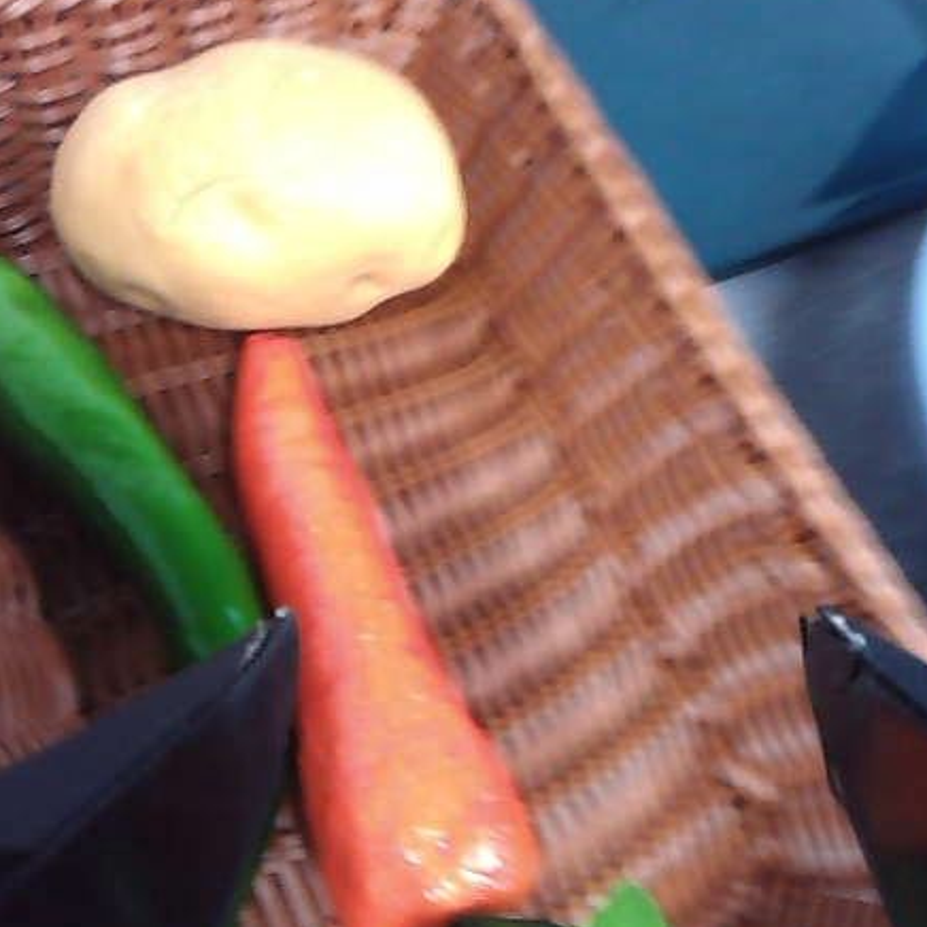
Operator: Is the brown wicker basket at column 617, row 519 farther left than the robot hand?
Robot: No
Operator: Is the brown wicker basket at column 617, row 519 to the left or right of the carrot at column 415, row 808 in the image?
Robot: right
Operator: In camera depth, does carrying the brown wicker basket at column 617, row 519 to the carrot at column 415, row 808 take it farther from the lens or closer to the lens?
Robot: closer
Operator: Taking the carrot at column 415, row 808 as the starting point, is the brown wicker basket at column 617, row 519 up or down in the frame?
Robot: up
